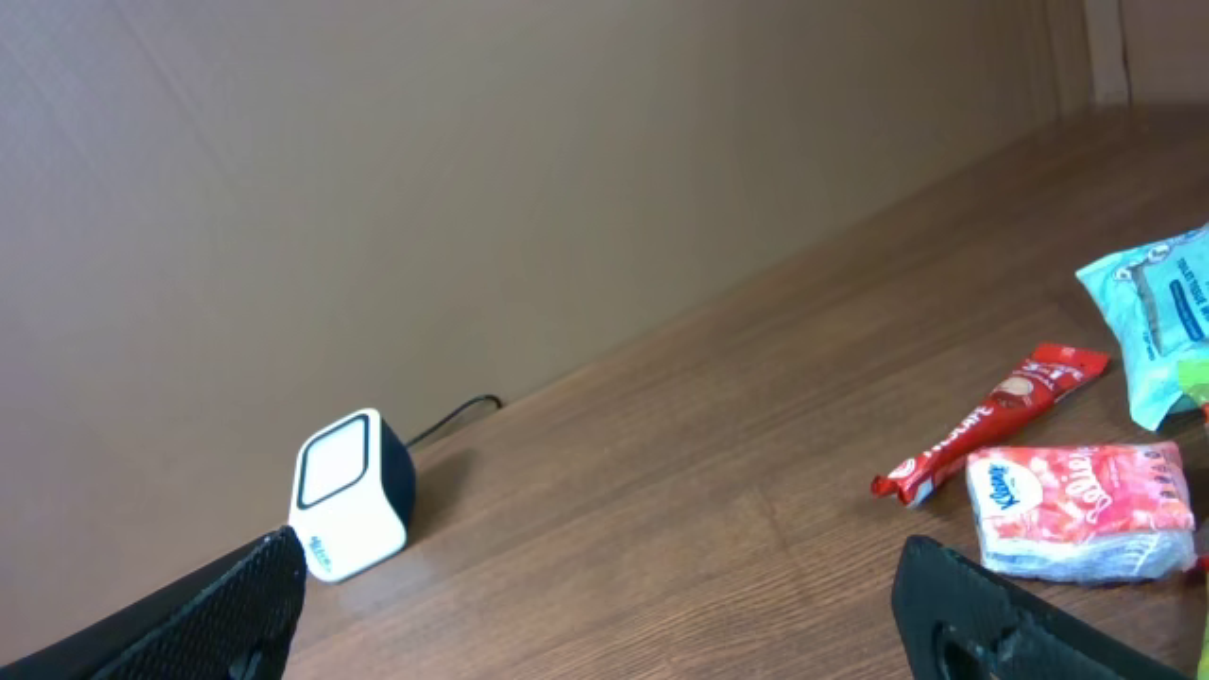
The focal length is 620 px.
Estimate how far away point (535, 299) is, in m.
0.617
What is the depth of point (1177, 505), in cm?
22.1
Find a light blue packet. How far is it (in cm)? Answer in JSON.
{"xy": [1143, 284], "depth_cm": 32.6}
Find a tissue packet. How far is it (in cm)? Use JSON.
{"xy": [1081, 507], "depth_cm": 23.9}
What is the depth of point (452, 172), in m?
0.564
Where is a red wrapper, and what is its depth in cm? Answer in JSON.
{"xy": [1060, 369], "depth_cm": 33.1}
